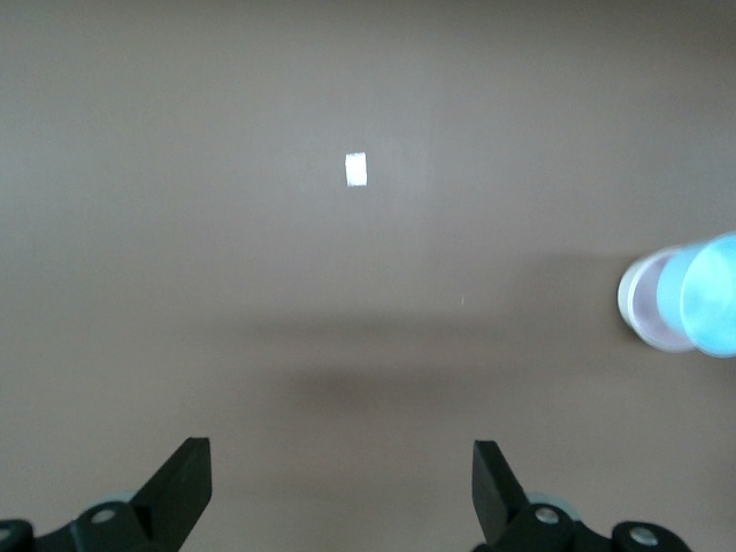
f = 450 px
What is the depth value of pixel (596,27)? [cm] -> Maybe 52.8 cm.
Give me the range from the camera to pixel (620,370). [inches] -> 22.7 in, roughly.
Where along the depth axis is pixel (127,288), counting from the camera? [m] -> Somewhere near 0.563 m.
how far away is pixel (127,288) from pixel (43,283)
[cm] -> They're about 10.8 cm apart.
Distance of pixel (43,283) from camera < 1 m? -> Yes.
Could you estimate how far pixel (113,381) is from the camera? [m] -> Somewhere near 0.576 m.
